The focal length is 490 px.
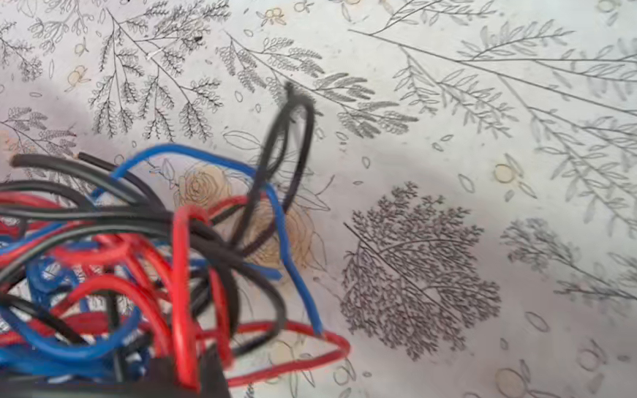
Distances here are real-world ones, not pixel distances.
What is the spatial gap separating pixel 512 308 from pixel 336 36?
13.3 cm

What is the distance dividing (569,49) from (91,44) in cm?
25.1

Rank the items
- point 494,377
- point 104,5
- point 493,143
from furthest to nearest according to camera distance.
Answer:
point 104,5, point 493,143, point 494,377

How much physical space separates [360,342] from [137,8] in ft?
0.708

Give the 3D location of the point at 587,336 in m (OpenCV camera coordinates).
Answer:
(0.087, 0.041, 0.209)

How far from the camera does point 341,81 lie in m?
0.247

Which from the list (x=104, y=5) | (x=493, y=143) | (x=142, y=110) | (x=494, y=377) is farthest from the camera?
(x=104, y=5)

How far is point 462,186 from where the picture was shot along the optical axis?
22.7 cm

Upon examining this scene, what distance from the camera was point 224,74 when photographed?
0.259m

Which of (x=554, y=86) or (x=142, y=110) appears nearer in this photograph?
(x=554, y=86)

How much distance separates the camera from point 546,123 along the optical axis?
22.9 cm

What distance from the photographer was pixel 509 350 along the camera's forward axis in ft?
0.692

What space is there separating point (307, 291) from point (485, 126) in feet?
0.327

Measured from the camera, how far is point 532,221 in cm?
22.0

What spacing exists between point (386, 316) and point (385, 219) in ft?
0.118

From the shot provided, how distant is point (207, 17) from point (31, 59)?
0.128m

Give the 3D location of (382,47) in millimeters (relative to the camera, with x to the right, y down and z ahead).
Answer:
(30, -70, 249)

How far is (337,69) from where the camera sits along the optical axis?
249mm

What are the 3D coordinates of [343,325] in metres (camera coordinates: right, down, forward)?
(0.007, 0.046, 0.220)

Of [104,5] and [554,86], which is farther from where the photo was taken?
[104,5]

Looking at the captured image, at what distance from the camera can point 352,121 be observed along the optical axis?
0.792 ft

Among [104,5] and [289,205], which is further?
[104,5]

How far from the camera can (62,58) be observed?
282 millimetres
